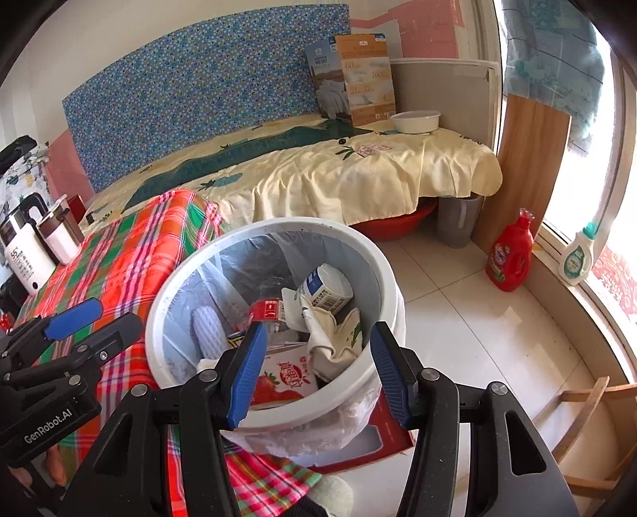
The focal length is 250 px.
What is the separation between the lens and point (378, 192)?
0.640m

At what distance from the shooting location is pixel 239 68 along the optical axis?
103.0 centimetres

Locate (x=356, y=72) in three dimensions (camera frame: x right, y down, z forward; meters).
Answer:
(0.193, -0.936, 0.890)

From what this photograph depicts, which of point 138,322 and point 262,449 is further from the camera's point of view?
point 262,449

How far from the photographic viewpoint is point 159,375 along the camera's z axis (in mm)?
154

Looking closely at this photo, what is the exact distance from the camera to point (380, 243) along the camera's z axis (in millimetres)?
1018

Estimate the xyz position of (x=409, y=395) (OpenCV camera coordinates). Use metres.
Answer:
(0.031, 0.042, 0.069)

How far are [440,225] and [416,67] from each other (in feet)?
2.624

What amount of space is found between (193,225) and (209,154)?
0.840 meters

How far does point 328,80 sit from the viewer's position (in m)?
1.011

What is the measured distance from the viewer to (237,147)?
1055 millimetres

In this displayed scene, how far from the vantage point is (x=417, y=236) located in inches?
40.50

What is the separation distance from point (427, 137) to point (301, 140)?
517 mm

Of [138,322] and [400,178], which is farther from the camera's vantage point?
[400,178]

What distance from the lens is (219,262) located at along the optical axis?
29.7 cm

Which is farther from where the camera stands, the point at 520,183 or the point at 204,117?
the point at 204,117

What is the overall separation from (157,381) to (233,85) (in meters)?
1.542
